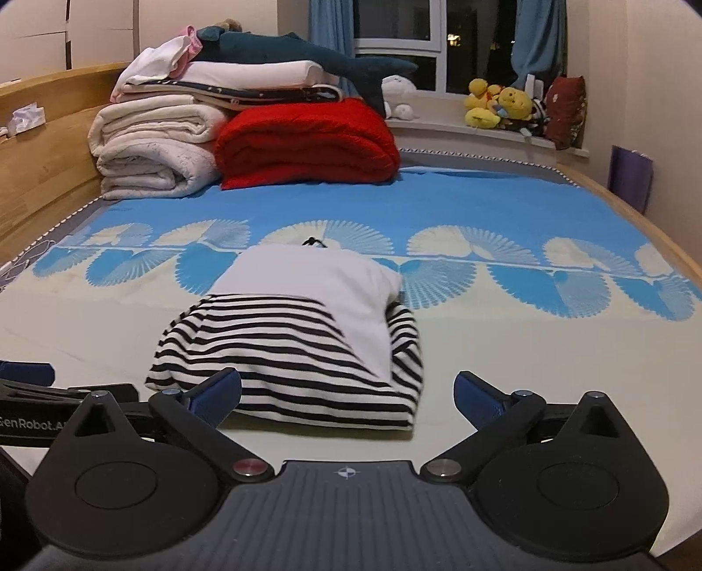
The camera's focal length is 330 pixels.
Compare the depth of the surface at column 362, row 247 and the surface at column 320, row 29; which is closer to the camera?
the surface at column 362, row 247
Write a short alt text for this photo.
A robot gripper faces a garment lying on a bed with folded bedding behind it.
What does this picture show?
It shows a bedroom seen from behind a dark two-fingered gripper, with a white and black-striped garment on a patterned bed, a pile of folded bedding, and soft toys on a windowsill.
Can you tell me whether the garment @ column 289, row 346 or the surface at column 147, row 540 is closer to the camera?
the surface at column 147, row 540
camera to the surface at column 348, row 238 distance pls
663 mm
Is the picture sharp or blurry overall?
Mostly sharp
